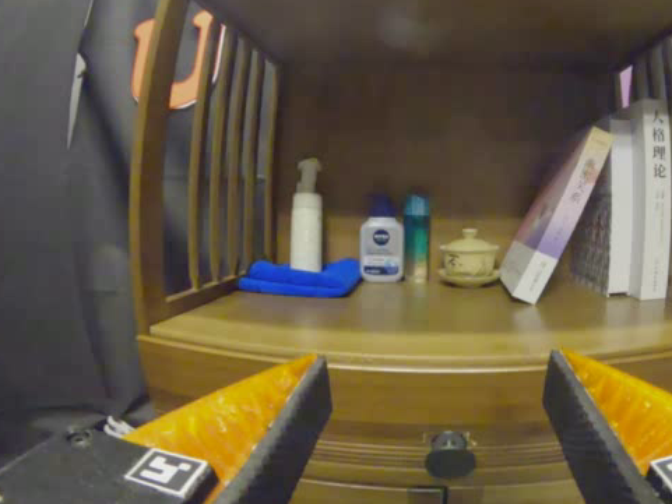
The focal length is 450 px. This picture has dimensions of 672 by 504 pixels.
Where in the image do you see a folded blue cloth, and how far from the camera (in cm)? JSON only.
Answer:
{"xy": [299, 278], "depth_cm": 56.6}

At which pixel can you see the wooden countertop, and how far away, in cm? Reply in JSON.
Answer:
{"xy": [429, 325], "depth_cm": 43.0}

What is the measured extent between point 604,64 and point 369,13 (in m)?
0.370

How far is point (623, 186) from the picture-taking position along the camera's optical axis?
1.453 ft

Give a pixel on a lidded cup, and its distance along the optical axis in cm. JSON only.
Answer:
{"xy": [471, 258], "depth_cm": 57.7}

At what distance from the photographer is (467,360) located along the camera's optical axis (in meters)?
0.334

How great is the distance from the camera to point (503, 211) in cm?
63.6

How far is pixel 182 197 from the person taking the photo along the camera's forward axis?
1033 mm

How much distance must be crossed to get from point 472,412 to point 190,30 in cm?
113.6

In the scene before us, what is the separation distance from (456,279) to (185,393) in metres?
0.387

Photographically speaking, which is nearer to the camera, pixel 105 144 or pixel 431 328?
pixel 431 328

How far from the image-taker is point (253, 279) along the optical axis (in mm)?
571

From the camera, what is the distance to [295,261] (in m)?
0.666

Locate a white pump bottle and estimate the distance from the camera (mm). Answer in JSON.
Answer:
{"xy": [306, 217], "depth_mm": 658}

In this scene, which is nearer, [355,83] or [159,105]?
[159,105]

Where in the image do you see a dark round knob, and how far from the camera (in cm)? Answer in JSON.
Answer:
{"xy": [451, 455], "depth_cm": 29.2}

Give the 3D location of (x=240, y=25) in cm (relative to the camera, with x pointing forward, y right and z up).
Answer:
(48.5, -13.4, 30.9)

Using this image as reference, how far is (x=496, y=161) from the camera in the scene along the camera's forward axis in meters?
0.627

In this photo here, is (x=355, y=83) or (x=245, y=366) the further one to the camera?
(x=355, y=83)

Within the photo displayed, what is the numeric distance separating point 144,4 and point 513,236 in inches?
47.33

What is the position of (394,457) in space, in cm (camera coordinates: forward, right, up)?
(34.4, 3.7, -20.3)

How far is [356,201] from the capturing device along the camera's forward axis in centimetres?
68.5
